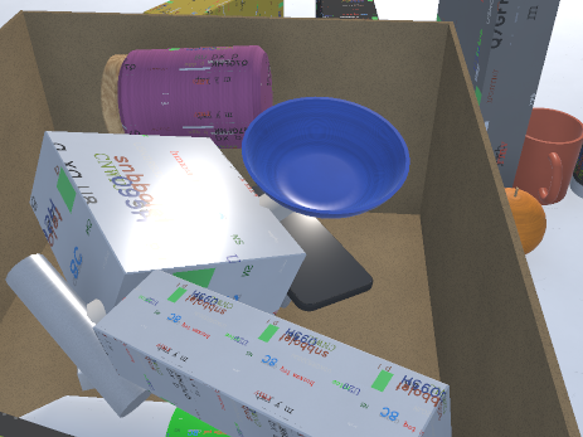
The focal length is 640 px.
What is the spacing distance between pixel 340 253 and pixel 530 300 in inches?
10.55

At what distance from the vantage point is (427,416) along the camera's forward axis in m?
0.266

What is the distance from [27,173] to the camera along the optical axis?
61.8 cm

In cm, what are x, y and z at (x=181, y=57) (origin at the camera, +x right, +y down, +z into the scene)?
(-9.2, -13.5, 53.5)

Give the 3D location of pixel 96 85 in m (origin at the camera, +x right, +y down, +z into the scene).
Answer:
(-0.194, -0.133, 0.636)

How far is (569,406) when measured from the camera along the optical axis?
256 millimetres

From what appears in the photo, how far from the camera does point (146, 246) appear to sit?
39.3cm

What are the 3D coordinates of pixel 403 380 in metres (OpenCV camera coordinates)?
(0.049, 0.071, 0.281)

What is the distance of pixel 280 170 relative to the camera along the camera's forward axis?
20.14 inches

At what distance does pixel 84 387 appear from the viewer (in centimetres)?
52.1

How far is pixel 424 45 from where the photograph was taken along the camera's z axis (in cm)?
58.3

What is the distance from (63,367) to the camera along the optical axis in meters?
0.543

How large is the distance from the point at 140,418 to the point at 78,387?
0.152m

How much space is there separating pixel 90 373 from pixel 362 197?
23.8 centimetres

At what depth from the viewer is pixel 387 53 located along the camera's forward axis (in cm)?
59.1

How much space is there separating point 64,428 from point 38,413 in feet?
0.093
